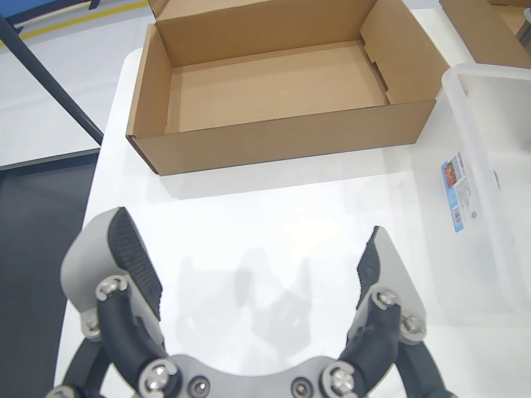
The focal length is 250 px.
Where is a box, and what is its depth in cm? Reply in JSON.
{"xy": [276, 50], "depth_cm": 35.9}
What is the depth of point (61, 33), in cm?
136.2
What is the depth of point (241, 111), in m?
0.316
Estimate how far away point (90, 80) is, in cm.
112.4
